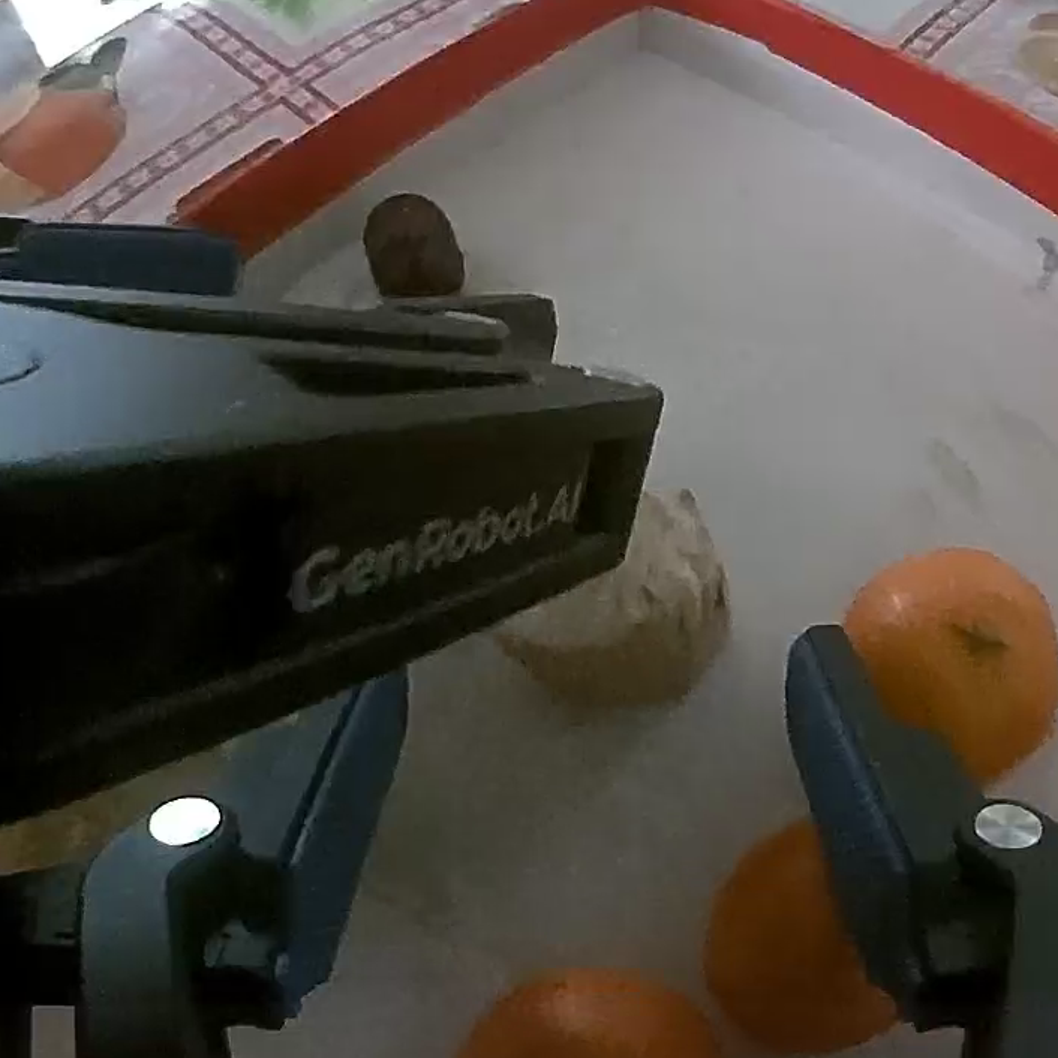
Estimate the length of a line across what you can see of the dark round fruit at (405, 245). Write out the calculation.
Actual size ≈ 2.0 cm
Opposite edges: (363, 245), (459, 245)
Size in the image = 459 - 363 = 96 px
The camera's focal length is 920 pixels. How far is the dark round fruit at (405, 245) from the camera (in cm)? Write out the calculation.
Distance = focal length · actual size / size in the image = 920 · 2.0 / 96 = 19.2 cm
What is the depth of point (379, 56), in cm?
24.3
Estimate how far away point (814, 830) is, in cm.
10.4
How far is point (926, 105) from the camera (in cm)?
19.4
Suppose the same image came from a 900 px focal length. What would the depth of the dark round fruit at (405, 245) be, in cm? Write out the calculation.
Distance = focal length · actual size / size in the image = 900 · 2.0 / 96 = 18.8 cm
